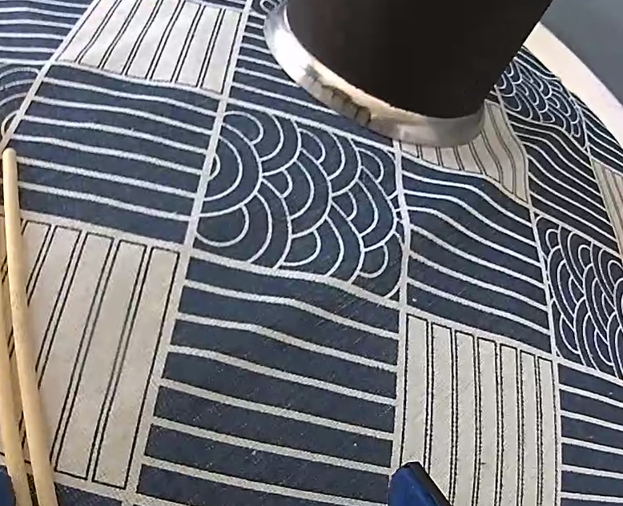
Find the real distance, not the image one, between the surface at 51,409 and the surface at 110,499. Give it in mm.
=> 29 mm
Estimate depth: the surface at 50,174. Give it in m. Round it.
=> 0.15 m
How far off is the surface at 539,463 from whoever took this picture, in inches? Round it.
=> 6 in
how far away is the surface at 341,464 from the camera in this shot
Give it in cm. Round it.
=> 13 cm
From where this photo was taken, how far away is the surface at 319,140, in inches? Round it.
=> 8 in
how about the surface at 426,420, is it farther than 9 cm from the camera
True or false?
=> true
